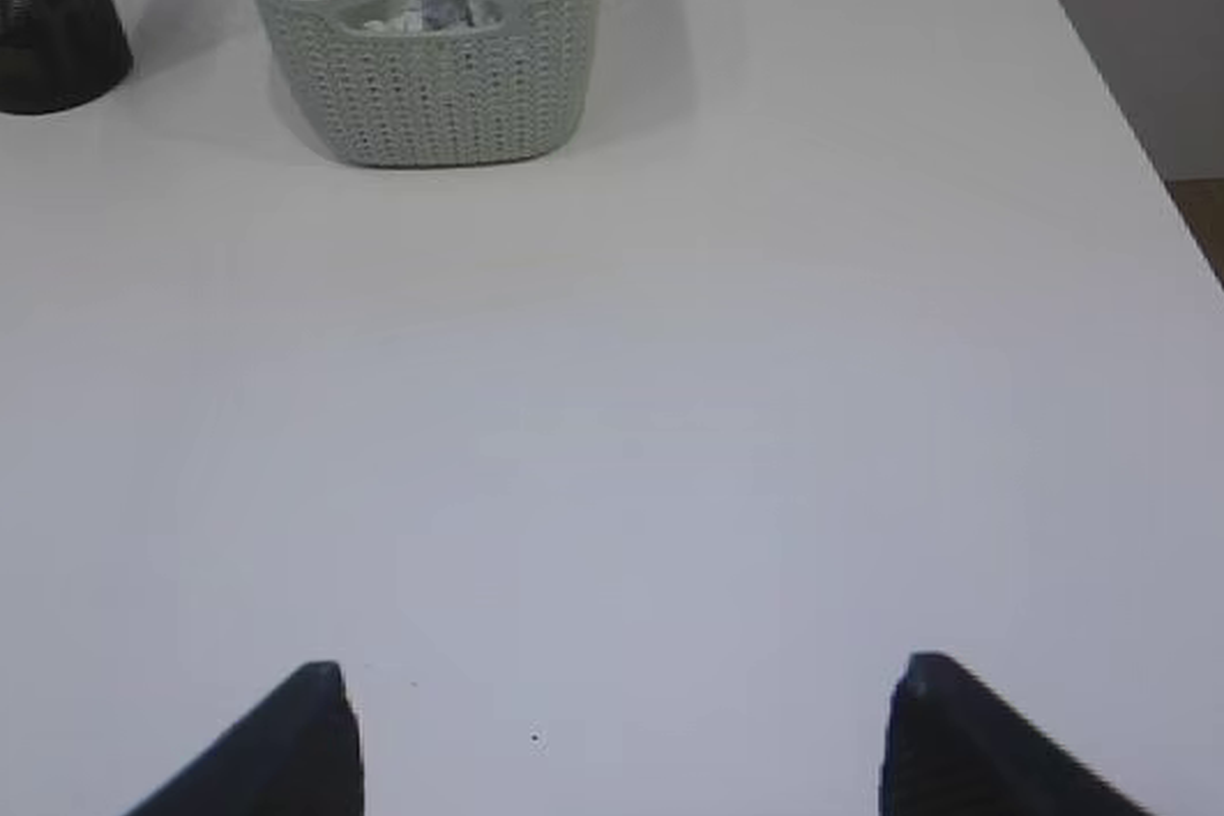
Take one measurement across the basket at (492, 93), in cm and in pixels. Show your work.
Actual size ≈ 13.7 cm
Edges: (275, 55), (591, 55)
Apparent size = 591 − 275 = 316 px
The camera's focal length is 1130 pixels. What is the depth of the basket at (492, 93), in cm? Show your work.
Distance = focal length × actual size ÷ apparent size = 1130 × 13.7 ÷ 316 = 49.0 cm
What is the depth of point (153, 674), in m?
0.377
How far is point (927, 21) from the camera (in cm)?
61.1
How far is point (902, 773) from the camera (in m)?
0.111
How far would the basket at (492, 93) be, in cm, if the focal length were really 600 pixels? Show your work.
Distance = focal length × actual size ÷ apparent size = 600 × 13.7 ÷ 316 = 26.0 cm
